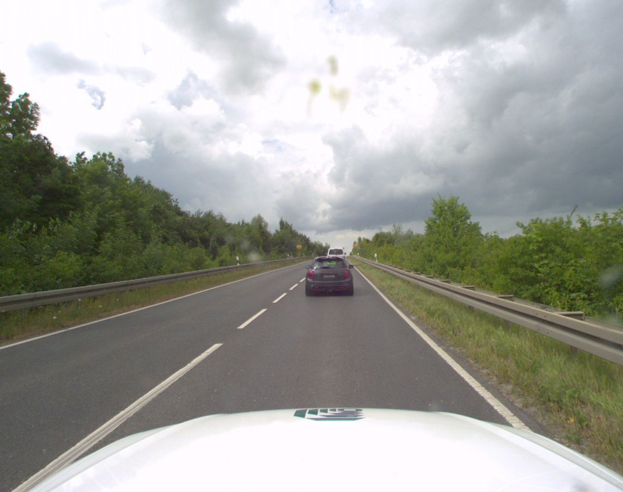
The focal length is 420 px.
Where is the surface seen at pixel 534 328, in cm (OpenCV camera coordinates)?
(281, 103, 516)

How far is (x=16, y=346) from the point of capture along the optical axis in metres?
7.36

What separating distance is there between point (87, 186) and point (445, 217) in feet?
83.5

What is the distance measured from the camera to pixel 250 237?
5071cm

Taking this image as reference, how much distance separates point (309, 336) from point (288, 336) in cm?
41

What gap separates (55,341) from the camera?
25.5ft

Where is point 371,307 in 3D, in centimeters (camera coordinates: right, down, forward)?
(170, 171, 1172)

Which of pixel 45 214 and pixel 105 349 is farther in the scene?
pixel 45 214

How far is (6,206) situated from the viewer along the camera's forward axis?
1658 cm

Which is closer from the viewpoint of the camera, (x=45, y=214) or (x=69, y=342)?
(x=69, y=342)

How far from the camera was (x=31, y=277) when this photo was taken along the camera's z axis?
40.6 ft

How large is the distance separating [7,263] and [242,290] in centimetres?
826

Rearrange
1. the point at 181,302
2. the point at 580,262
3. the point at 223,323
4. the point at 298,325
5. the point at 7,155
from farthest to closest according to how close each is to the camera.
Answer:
the point at 7,155
the point at 181,302
the point at 223,323
the point at 298,325
the point at 580,262

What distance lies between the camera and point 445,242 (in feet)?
60.6

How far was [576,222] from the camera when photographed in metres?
9.81

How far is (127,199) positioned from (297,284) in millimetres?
18803

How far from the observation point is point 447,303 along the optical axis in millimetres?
10064

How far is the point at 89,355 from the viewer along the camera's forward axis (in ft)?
21.4

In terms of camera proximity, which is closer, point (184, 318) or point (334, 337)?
point (334, 337)

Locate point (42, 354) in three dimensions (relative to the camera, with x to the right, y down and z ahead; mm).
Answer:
(-4232, 1698, 6720)

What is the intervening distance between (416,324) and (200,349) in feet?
14.4

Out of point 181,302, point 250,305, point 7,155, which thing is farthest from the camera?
point 7,155

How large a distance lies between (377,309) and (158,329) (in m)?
5.50
